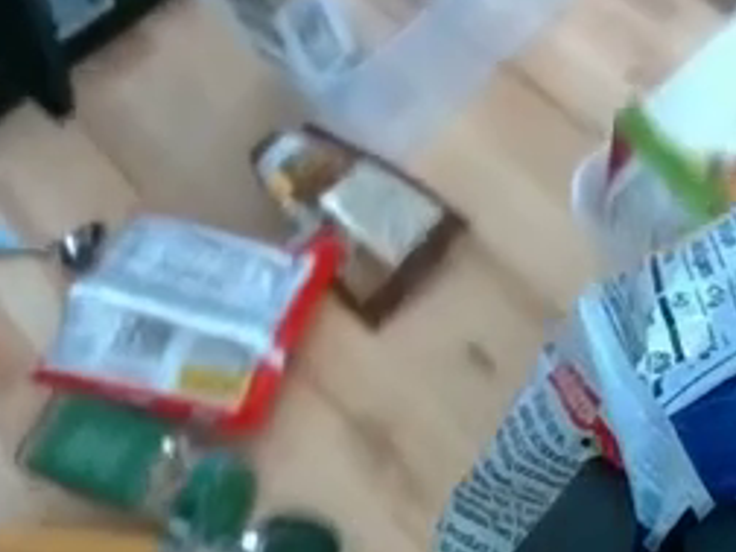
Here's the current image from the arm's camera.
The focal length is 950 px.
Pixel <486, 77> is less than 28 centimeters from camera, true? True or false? False.
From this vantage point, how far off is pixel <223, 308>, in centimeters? 50.8 centimeters.
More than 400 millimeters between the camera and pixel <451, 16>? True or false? True.
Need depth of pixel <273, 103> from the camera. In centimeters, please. 62.2 centimeters.
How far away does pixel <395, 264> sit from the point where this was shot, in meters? 0.520 meters.
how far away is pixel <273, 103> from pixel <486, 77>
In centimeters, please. 13.4 centimeters.
